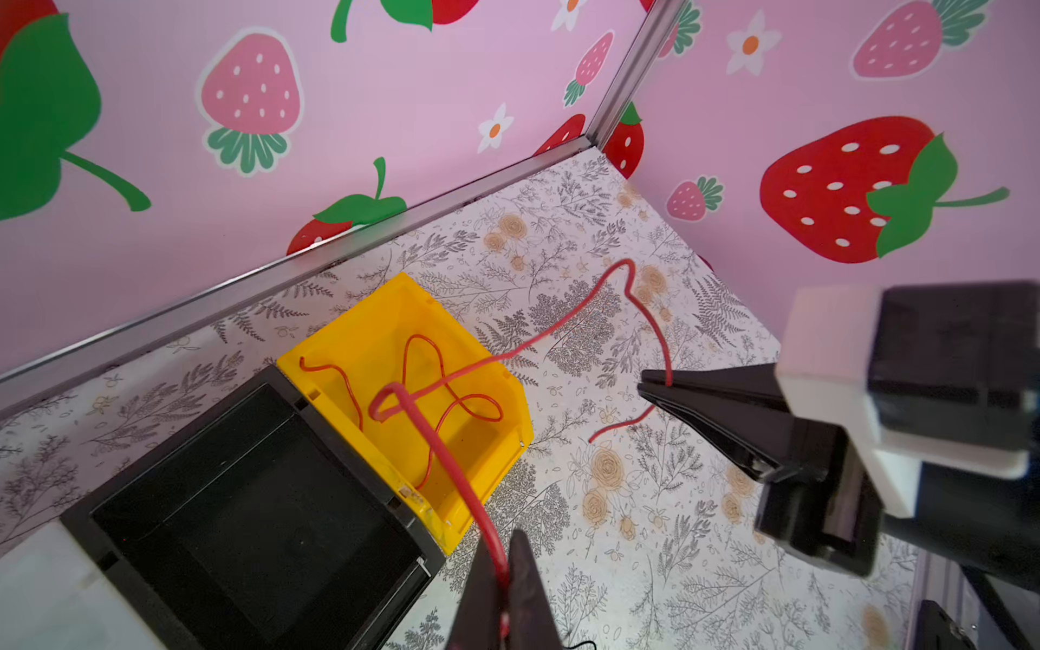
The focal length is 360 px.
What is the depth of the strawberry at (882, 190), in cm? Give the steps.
Actual size: about 15.8 cm
Opposite edges: (851, 125), (907, 244)
Size in the image = sqrt((907 - 851)^2 + (244 - 125)^2) = 132 px
Depth = focal length * actual size / size in the image = 360 * 15.8 / 132 = 43.1 cm
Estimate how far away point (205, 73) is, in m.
0.23
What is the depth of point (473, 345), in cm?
30.7
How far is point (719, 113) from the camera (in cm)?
53.5
